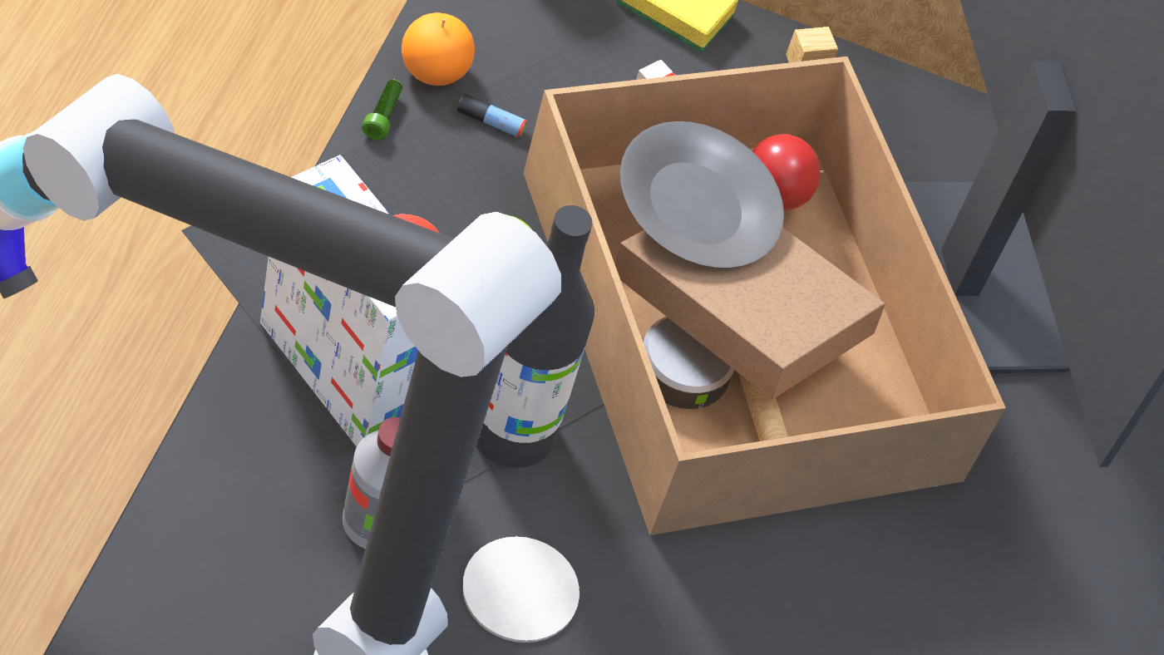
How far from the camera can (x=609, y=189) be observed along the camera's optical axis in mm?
2327

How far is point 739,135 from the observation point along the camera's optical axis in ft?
7.758

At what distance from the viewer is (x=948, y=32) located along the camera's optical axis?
264.7 cm

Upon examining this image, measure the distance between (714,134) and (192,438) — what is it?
0.548 meters

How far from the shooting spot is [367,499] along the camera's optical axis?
2000 millimetres

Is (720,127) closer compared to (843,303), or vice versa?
(843,303)

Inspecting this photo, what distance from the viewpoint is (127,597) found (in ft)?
6.546

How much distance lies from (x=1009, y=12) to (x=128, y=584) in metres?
0.937

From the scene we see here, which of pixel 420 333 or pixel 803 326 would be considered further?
pixel 803 326

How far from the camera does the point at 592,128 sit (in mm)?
2286

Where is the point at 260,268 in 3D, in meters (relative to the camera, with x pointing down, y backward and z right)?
(-0.053, -2.206, -0.287)

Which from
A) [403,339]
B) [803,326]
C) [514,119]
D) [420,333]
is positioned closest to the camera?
[420,333]

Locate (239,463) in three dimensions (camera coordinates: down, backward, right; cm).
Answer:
(11.5, -208.6, -28.9)

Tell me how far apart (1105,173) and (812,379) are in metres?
0.341

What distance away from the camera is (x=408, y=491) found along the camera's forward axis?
5.568 feet

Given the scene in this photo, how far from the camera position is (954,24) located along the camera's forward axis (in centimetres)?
263.6

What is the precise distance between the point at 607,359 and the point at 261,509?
33.0cm
